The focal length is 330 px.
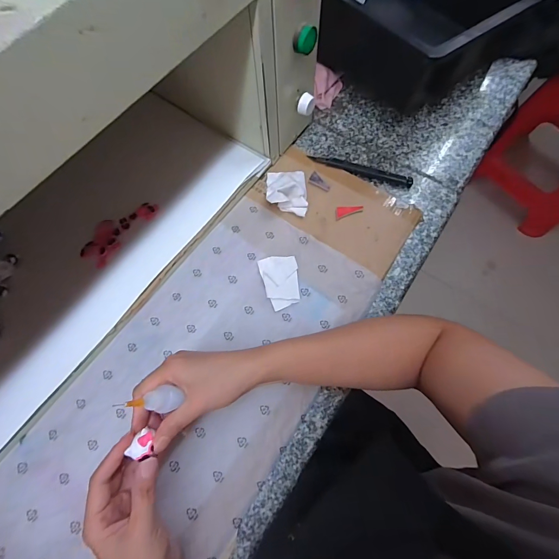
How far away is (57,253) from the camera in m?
0.43

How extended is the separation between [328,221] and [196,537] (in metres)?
0.38

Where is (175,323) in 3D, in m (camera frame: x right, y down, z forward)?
(-0.126, 0.053, 0.396)

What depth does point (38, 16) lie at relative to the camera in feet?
0.56

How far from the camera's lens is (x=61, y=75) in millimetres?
191

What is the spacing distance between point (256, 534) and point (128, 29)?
0.44 m

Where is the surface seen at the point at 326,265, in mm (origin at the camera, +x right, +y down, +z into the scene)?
(60, -18, 417)

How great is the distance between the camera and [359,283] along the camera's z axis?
40.5 cm

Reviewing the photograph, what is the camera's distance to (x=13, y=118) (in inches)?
7.24

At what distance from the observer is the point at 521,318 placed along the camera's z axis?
1.33 meters

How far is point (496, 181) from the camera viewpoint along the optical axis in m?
1.26

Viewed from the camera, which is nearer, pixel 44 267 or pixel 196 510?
pixel 196 510

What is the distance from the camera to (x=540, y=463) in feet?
0.58

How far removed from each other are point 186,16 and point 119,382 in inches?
14.16

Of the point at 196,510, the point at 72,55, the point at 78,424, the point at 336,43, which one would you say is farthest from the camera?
the point at 336,43

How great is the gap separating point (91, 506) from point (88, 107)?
0.974ft

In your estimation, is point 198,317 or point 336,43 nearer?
point 198,317

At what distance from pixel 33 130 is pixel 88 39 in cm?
6.2

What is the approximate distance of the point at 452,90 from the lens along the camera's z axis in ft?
1.79

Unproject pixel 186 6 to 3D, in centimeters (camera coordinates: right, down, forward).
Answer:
(-6.6, -19.4, 23.2)

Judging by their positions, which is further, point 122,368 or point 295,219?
point 295,219

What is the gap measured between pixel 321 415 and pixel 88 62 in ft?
1.20

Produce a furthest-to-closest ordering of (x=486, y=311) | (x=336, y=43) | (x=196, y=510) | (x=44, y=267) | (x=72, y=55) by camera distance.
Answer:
(x=486, y=311)
(x=336, y=43)
(x=44, y=267)
(x=196, y=510)
(x=72, y=55)
